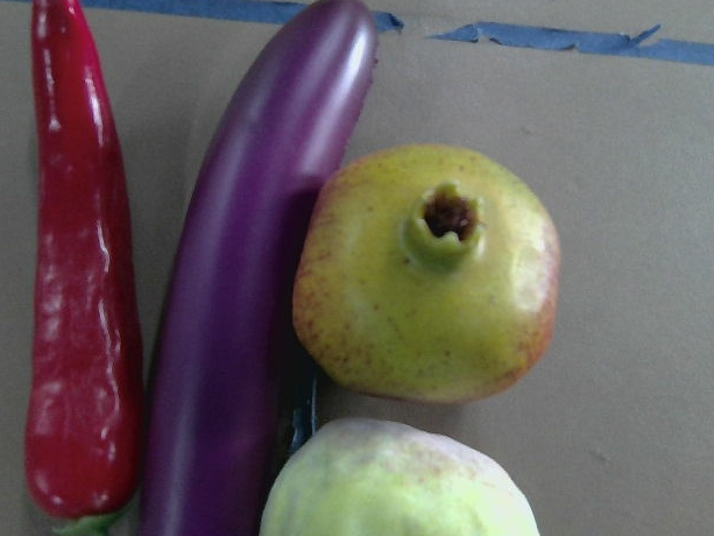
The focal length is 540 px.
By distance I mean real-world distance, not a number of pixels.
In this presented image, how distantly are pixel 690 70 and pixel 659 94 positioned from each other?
0.063ft

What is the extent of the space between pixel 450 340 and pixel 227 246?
73 millimetres

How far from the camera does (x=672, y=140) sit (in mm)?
221

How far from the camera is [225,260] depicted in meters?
0.16

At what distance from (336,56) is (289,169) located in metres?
0.04

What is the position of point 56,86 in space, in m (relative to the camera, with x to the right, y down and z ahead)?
(-0.100, -0.060, 0.178)

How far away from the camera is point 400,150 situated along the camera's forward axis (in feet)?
0.47

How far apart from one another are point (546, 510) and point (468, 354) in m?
0.10

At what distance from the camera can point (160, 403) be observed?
16.1 cm

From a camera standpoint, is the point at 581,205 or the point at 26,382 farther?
the point at 581,205

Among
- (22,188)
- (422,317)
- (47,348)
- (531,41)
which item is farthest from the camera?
(531,41)

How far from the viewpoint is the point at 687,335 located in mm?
209

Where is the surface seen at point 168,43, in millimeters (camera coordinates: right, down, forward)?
(-74, -88, 211)

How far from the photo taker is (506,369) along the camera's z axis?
0.13 m

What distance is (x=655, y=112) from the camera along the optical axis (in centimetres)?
22.3

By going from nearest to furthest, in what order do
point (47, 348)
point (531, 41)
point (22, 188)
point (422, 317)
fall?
point (422, 317)
point (47, 348)
point (22, 188)
point (531, 41)

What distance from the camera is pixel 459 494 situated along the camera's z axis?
0.430 ft

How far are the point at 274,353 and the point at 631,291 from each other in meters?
0.14

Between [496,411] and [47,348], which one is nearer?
[47,348]

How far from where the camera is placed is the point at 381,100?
21.4 cm

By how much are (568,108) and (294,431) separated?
0.17 meters

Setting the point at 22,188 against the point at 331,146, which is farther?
the point at 22,188

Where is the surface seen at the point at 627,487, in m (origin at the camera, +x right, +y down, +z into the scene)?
(0.099, 0.081, 0.198)
